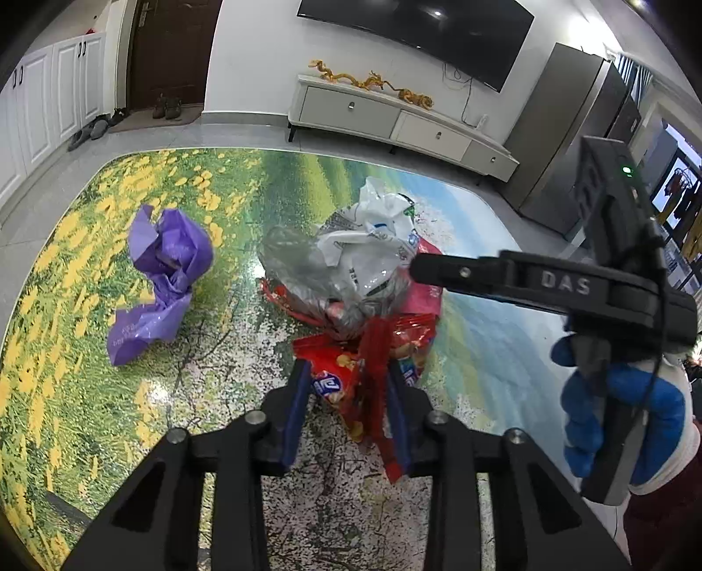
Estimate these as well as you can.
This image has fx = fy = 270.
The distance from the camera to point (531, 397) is 18.1 cm.
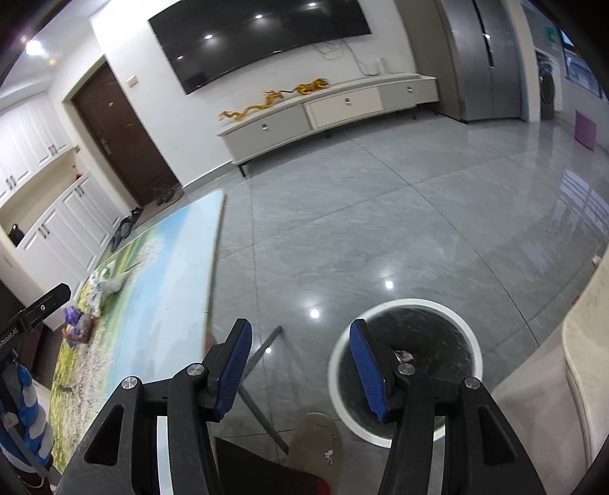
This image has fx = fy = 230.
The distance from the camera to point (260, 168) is 170.1 cm.
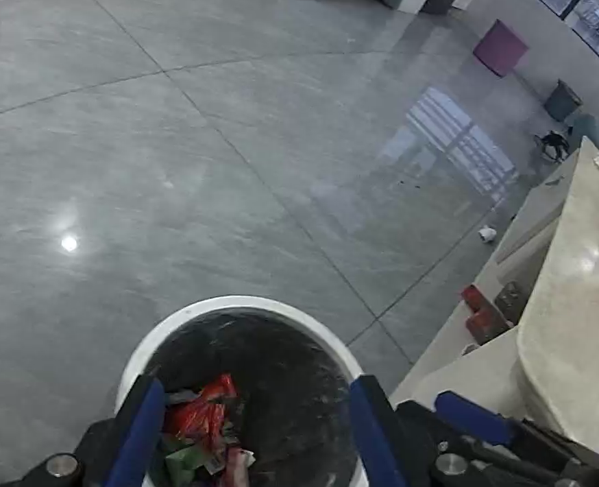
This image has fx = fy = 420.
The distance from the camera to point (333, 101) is 128.2 cm.
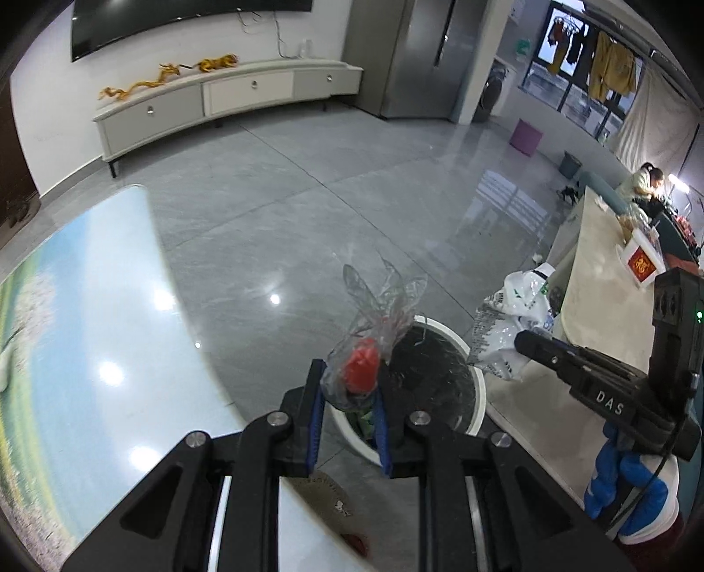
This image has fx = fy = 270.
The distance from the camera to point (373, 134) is 153.5 cm.
